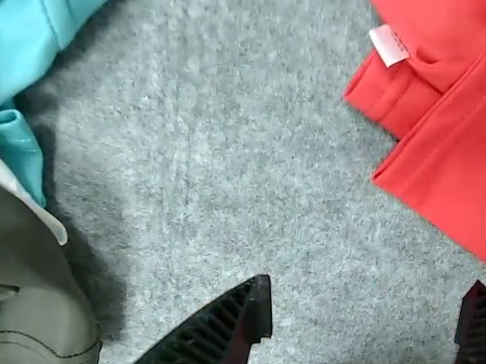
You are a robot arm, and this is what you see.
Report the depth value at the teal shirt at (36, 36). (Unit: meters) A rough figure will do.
0.15 meters
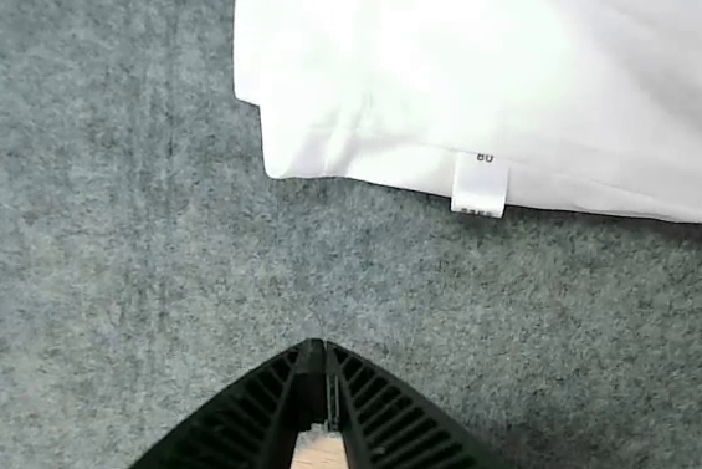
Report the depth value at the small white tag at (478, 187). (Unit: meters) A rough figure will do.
0.16 meters
